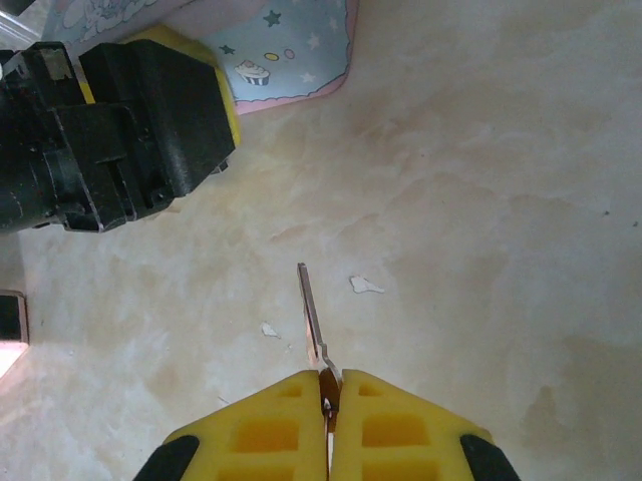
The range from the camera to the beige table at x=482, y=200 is 6 in.
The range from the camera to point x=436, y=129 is 6 in.
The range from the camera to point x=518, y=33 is 6 in.
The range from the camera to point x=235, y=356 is 8 in.
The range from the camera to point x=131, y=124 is 6 in.
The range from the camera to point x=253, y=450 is 3 in.
